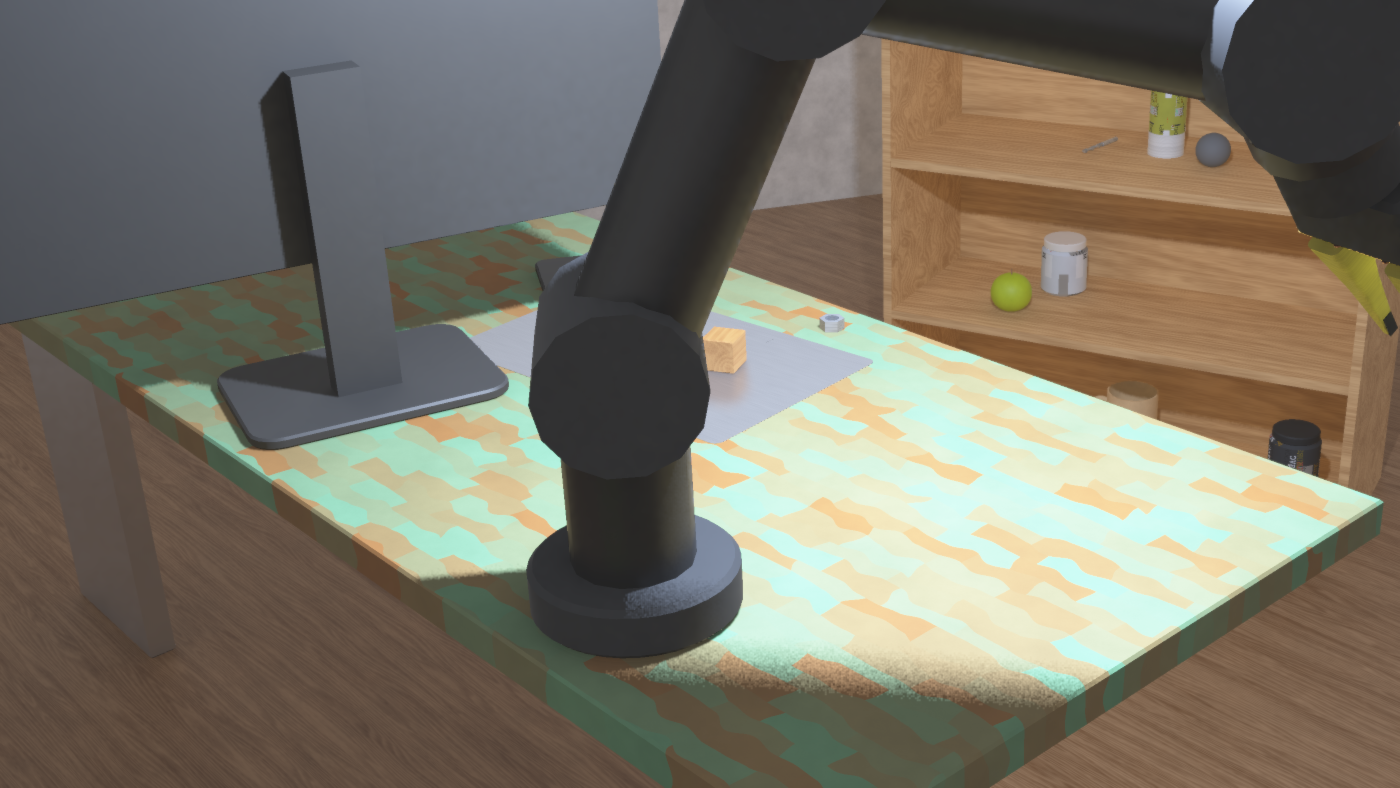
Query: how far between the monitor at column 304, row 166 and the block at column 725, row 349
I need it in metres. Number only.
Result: 0.37
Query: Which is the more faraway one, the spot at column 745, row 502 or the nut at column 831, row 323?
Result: nut at column 831, row 323
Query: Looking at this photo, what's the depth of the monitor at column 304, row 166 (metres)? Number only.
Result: 1.37
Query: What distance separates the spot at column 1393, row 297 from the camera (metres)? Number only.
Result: 2.88
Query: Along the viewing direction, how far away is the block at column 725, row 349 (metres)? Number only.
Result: 1.47
